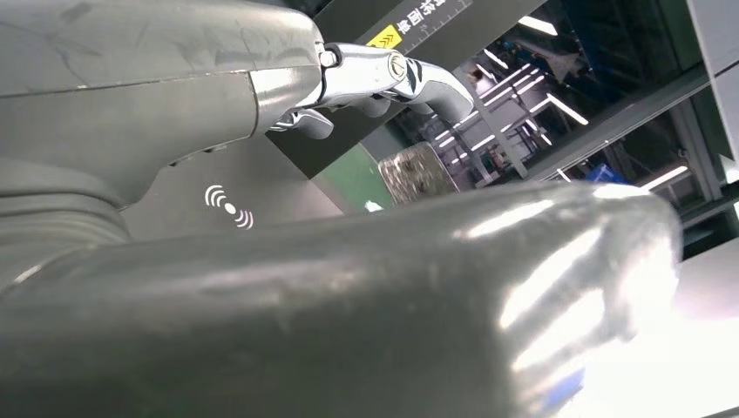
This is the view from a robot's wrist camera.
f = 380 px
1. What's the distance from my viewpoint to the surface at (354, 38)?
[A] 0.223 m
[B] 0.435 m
B
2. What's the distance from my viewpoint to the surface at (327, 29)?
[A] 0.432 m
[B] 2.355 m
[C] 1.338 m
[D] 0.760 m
A
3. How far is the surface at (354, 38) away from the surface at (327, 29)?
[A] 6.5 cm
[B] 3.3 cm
B
